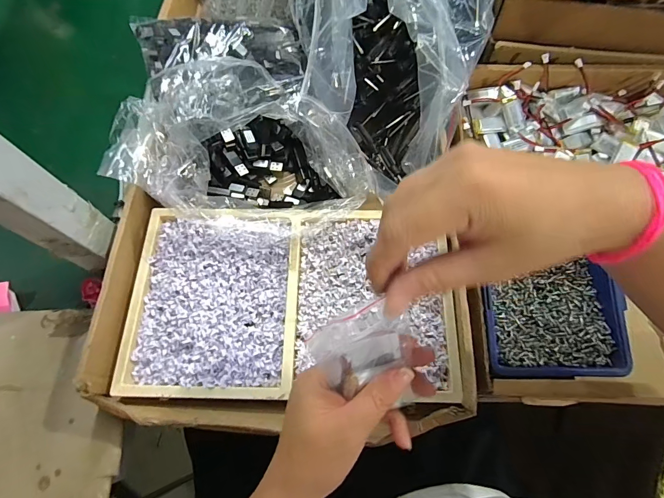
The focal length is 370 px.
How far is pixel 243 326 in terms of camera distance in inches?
14.54

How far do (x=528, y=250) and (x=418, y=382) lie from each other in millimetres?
137

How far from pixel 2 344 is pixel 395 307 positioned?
17.23 inches

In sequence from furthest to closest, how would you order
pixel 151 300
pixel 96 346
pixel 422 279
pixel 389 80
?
pixel 389 80, pixel 151 300, pixel 96 346, pixel 422 279

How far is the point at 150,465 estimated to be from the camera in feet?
3.19

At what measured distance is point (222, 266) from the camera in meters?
0.39

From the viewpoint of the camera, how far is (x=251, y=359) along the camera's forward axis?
0.36m

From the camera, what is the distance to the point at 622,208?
16.3 cm

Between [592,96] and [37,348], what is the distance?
0.69m

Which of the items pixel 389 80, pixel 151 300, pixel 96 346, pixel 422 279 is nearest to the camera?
pixel 422 279

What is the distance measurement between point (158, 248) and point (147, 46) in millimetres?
257

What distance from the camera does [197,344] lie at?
0.35m

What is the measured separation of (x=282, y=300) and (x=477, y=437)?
33.3 centimetres

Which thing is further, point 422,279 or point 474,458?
point 474,458

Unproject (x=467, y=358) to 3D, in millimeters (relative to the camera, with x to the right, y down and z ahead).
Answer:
(120, 97, 324)

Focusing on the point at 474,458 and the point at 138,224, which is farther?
the point at 474,458

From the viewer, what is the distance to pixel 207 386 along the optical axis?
0.34m

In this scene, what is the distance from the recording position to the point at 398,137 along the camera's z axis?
452mm

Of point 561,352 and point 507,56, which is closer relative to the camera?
point 561,352

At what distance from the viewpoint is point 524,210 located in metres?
0.15

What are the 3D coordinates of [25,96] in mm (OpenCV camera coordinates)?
(-482, -240, 576)

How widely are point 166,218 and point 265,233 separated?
0.12 m

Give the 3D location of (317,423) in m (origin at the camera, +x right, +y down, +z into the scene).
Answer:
(-0.009, 0.106, 0.224)
